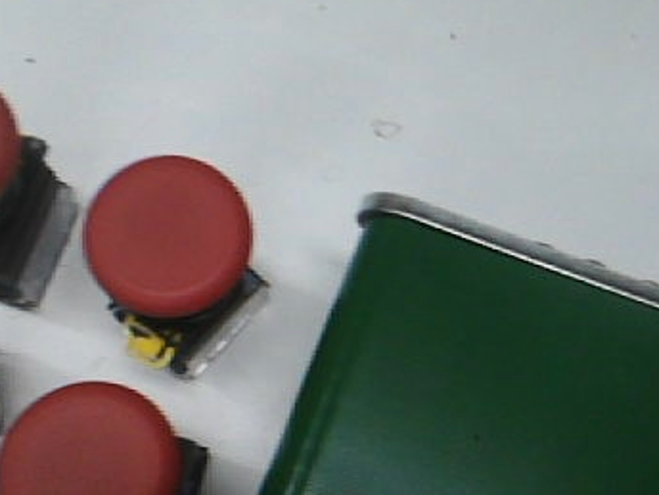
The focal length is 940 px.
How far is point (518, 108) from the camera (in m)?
0.311
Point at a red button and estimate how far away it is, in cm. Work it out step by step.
Location: (167, 229)
Opposite edges: (112, 294), (227, 178)
Size in the image = √((227 - 112)² + (294 - 178)²) = 163 px
Real size ≈ 3.8 cm
Depth = focal length · real size / size in the image = 940 · 3.8 / 163 = 21.9 cm
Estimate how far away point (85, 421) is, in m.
0.204
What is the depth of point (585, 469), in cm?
21.9
